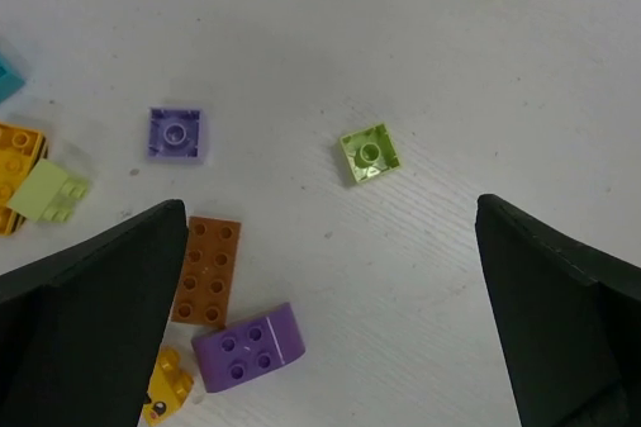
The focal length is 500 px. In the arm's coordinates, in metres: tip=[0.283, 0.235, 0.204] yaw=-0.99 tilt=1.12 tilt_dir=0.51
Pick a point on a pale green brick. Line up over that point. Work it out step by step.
Pale green brick: pixel (370, 152)
Where the gripper would land: (304, 240)
Offset right in the picture ≈ 0.040 m
Offset up in the picture ≈ 0.054 m
Picture right, in the arm's axes = (cos(yaw), sin(yaw)) = (cos(-0.99), sin(-0.99)) = (0.549, -0.836)
Picture up, in the arm's axes = (-sin(yaw), cos(yaw)) = (0.836, 0.549)
Move = offset right × picture right + offset up × picture up = 0.040 × (0.549, -0.836) + 0.054 × (0.836, 0.549) = (0.067, -0.004) m
New position = tip + move = (0.283, 0.235) + (0.067, -0.004) = (0.350, 0.231) m
Distance to move = √(0.067² + (-0.004)²) = 0.067 m
Already lined up (within 0.02 m)? 0.067 ≥ 0.02, so no
